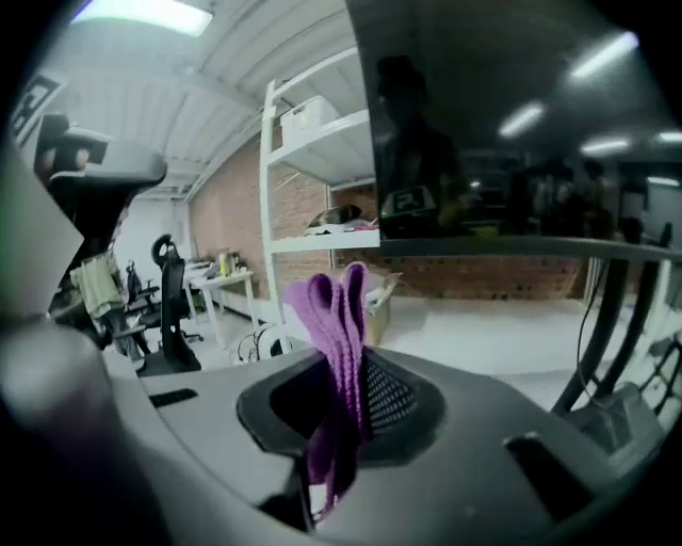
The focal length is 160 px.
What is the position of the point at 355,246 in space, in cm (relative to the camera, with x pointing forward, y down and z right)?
(52.5, -7.3, 3.2)

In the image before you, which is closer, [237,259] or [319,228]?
[319,228]

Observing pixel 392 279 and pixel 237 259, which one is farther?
pixel 237 259

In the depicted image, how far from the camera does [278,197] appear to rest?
1.510 metres

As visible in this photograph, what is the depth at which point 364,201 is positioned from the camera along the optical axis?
1.129 meters

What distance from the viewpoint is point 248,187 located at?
1.713 meters

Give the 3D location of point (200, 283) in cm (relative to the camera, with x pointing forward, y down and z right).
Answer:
(134.4, 14.7, -150.1)

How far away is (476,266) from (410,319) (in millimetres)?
586

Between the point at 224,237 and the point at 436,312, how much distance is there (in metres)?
2.871

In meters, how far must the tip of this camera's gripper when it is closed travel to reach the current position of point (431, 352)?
0.569

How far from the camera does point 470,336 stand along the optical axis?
0.547 m

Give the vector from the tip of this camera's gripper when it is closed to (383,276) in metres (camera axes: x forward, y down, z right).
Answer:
(0.586, -0.019, 0.170)

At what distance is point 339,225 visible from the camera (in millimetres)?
857

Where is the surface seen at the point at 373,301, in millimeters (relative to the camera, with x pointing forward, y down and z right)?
(645, 131, 114)

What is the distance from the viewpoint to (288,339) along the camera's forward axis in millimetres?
799

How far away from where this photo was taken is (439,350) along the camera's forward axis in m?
0.508

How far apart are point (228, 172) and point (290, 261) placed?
6.184 ft

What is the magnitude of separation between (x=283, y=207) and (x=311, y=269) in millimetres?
691

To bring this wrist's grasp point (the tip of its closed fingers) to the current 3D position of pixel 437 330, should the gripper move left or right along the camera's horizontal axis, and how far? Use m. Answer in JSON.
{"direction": "right", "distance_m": 0.405}

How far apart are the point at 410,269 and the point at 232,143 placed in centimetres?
264.6

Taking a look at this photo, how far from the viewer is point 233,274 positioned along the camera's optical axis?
1.621 m

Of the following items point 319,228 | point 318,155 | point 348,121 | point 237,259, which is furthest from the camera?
point 237,259

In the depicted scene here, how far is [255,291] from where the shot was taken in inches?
78.18

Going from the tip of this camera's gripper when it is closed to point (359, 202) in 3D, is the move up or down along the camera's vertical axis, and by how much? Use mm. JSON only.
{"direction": "up", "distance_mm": 551}

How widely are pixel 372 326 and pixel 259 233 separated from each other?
1.744 m

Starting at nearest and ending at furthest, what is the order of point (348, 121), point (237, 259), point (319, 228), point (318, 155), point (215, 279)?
point (348, 121) < point (318, 155) < point (319, 228) < point (215, 279) < point (237, 259)
